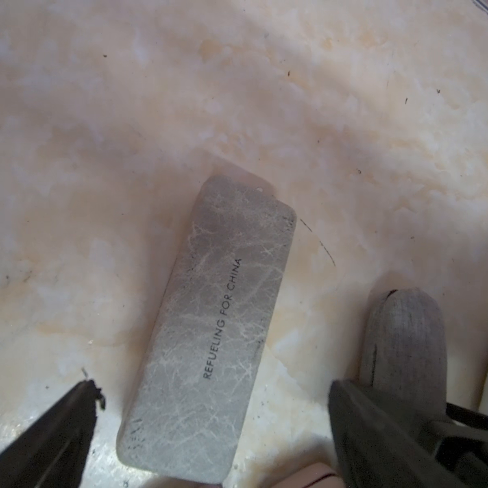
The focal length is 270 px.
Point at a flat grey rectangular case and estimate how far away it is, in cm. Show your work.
Position in the image: (213, 321)
Opposite edges: (158, 314), (263, 348)
Size in pixels = sqrt((263 - 158)**2 + (348 - 314)**2) = 110 px
Actual size ~ 6.5 cm
Depth = focal length * actual size / size in pixels = 270 * 6.5 / 110 = 16.0 cm
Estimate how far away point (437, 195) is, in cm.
26.1
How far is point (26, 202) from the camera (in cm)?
16.7
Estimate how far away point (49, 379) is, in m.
0.161
